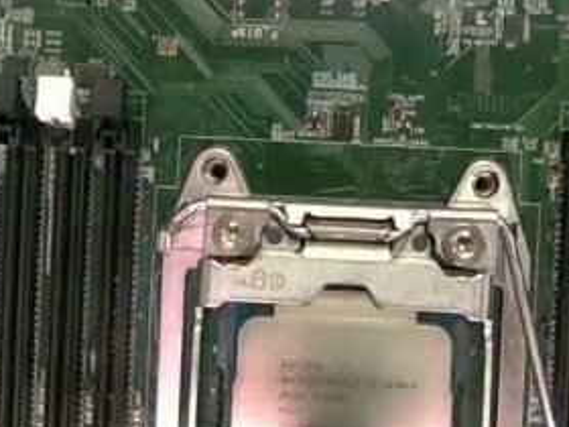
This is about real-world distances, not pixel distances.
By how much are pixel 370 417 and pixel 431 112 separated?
6.3cm

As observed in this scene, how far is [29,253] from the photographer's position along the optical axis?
0.549 feet

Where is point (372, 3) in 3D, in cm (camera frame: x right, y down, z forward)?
(1.8, -4.4, 16.6)

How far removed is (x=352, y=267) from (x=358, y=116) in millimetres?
31

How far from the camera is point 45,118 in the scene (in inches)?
5.95

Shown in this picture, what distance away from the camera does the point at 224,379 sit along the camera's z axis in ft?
0.543

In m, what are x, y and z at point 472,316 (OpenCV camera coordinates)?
(0.037, 0.020, 0.162)

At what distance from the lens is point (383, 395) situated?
16.2 centimetres

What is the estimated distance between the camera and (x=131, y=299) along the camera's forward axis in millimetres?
168

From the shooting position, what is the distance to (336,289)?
0.162m

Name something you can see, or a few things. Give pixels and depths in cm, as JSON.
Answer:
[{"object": "green motherboard", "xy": [315, 62], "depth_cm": 16.7}, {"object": "cover", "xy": [417, 285], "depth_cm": 16.1}, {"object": "cpu", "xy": [346, 385], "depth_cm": 16.2}]

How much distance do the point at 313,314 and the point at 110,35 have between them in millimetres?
71

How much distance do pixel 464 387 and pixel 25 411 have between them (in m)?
0.090

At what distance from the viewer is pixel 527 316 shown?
0.542 feet

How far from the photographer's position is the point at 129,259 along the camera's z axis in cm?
16.7
